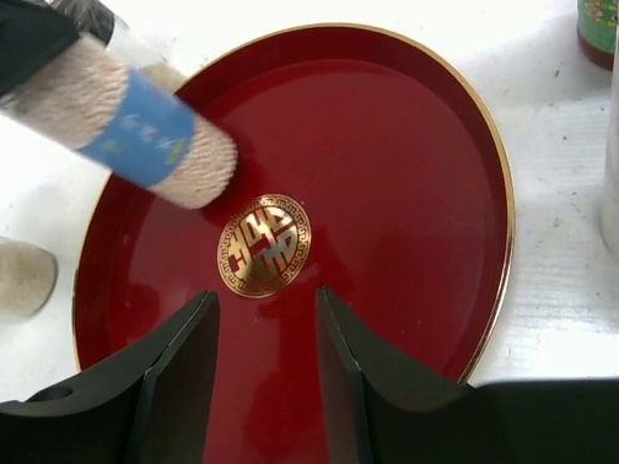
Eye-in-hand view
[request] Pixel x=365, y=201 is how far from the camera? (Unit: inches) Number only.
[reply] 11.3
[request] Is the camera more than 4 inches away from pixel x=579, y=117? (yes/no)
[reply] Yes
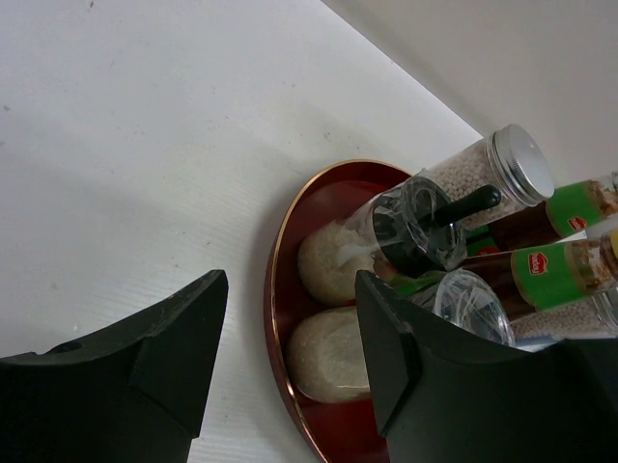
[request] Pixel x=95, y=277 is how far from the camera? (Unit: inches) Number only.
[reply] 8.4
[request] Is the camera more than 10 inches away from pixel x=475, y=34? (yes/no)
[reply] Yes
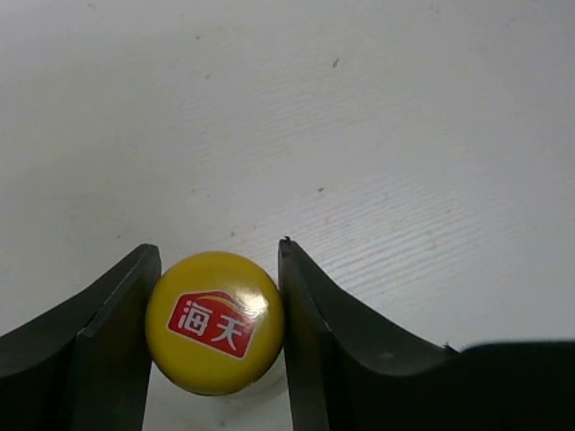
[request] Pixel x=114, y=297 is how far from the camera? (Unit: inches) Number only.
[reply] 3.9
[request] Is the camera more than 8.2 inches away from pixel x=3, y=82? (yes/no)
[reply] Yes
